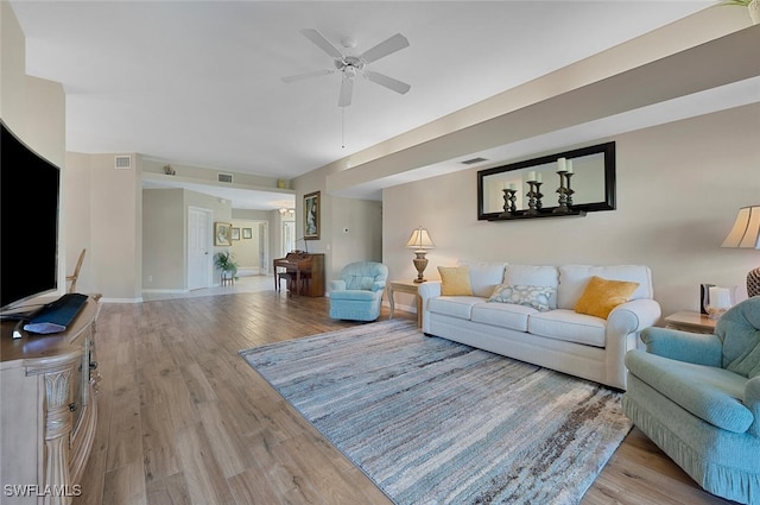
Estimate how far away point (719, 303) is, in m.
2.27
